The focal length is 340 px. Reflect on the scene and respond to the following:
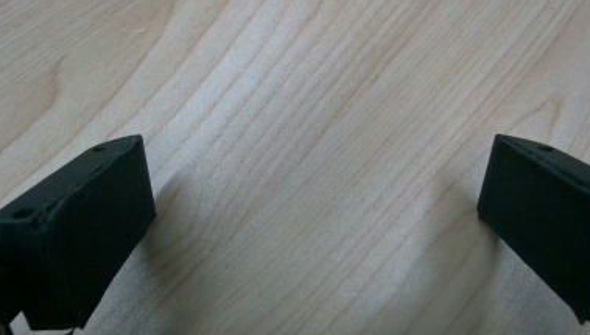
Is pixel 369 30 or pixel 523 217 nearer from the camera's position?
pixel 523 217

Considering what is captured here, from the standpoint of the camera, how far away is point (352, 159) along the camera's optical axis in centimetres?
10.2

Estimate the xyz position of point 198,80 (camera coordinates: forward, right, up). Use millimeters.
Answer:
(110, -32, 29)

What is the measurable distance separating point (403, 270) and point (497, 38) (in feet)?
0.291

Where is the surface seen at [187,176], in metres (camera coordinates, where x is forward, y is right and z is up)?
(0.099, -0.032, -0.003)

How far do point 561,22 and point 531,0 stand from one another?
0.043 ft

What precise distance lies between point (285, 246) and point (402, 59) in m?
0.073

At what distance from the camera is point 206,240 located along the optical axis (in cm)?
9.4

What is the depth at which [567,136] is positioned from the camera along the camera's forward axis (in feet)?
0.349

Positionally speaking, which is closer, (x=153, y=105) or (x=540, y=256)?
(x=540, y=256)

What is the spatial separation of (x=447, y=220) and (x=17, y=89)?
0.140m

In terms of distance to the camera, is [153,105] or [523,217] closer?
[523,217]

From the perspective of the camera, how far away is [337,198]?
0.098 m

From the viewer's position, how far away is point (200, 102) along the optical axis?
0.107 metres

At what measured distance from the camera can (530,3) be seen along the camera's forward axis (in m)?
0.124

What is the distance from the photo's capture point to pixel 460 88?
111 mm

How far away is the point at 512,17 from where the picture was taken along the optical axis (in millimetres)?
121

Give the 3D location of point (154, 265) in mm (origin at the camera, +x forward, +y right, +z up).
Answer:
(91, -38, -27)

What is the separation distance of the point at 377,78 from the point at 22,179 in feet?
0.372

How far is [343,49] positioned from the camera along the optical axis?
0.115 metres
